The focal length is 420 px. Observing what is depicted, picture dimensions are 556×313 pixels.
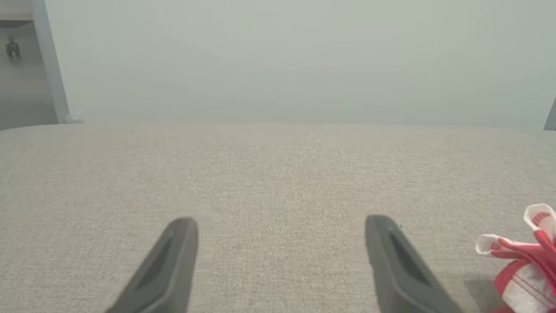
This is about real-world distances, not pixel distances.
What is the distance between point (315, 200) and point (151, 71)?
1.770 feet

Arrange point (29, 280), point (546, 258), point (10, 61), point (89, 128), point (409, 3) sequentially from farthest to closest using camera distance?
1. point (10, 61)
2. point (409, 3)
3. point (89, 128)
4. point (29, 280)
5. point (546, 258)

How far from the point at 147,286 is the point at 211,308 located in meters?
0.187

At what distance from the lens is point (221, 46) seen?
769mm

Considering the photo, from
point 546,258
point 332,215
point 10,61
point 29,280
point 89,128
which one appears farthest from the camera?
point 10,61

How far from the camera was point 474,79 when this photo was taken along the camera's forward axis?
2.629 feet

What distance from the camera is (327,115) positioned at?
32.71 inches

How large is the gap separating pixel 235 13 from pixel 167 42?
0.130 meters

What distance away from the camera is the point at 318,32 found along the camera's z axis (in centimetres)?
76.0

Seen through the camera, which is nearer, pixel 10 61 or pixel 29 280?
pixel 29 280

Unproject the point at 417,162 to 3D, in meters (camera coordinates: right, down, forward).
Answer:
(0.139, 0.007, 0.420)

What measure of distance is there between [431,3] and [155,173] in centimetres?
58.3

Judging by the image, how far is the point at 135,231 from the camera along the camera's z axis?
31.4 centimetres

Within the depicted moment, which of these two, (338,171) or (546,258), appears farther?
(338,171)

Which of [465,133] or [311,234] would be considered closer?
[311,234]

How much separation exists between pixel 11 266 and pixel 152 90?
55.6 centimetres

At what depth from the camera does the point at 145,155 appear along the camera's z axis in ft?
1.395

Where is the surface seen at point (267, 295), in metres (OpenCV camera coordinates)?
(-0.007, 0.088, 0.261)

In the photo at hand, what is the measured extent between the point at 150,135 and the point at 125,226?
16.7 centimetres

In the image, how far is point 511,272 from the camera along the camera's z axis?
220 millimetres

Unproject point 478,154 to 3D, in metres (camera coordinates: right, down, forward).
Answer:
(0.212, -0.002, 0.442)

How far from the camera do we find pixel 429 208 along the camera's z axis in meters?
0.345

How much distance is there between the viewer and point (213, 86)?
2.631 feet
